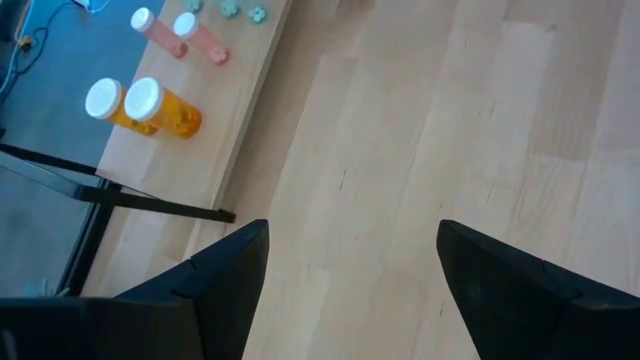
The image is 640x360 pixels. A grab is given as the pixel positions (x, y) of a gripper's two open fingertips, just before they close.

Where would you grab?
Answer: [[149, 137], [179, 83]]

